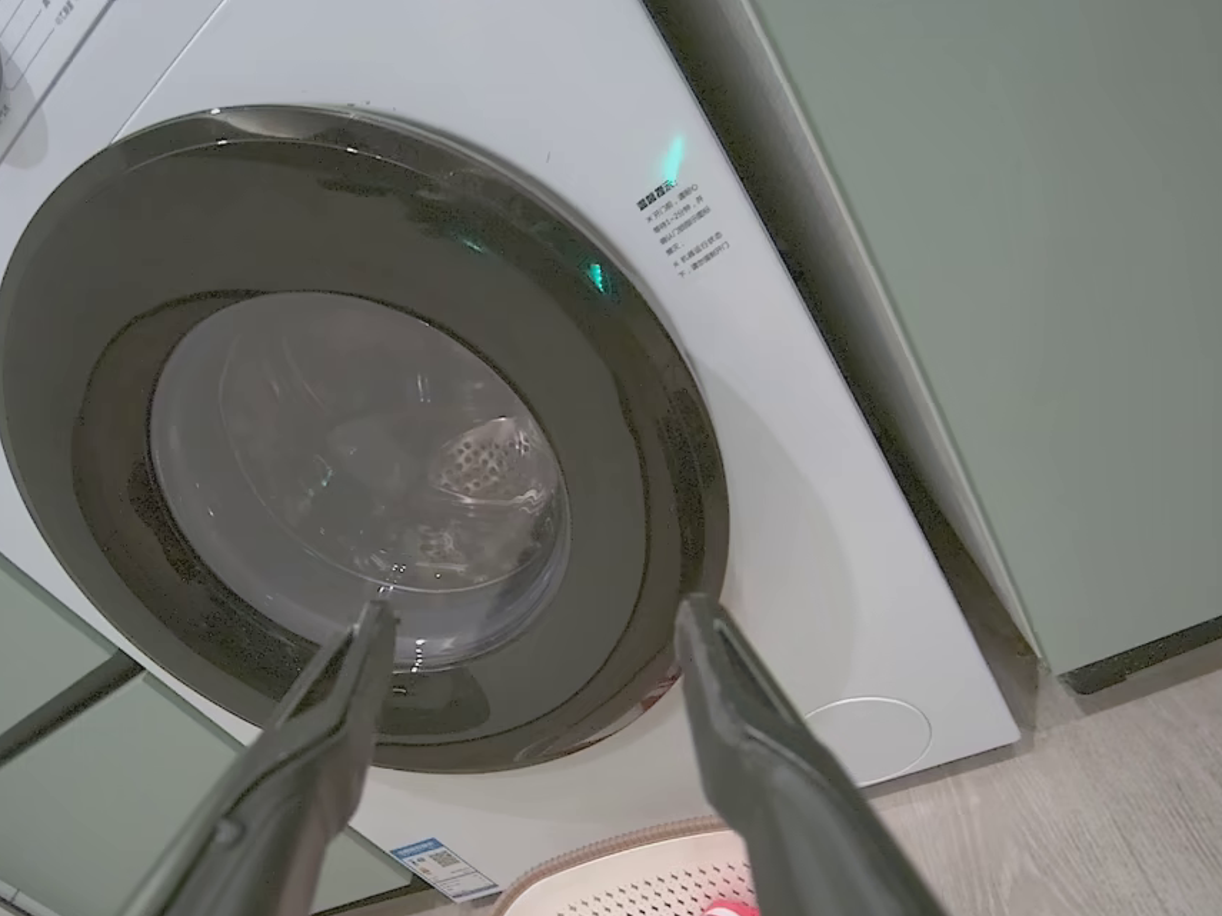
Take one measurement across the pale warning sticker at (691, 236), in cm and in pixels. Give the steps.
True size ≈ 4.7 cm
Endpoints: (663, 185), (707, 265)
Apparent size = √((707 - 663)² + (265 - 185)²) = 91 px
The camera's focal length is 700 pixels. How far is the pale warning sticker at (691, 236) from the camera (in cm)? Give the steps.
Distance from the camera = focal length · true size / apparent size = 700 · 4.7 / 91 = 36.2 cm
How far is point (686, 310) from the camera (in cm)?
38.5
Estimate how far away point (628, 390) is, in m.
0.374
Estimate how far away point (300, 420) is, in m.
0.484
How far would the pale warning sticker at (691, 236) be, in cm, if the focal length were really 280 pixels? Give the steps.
Distance from the camera = focal length · true size / apparent size = 280 · 4.7 / 91 = 14.5 cm
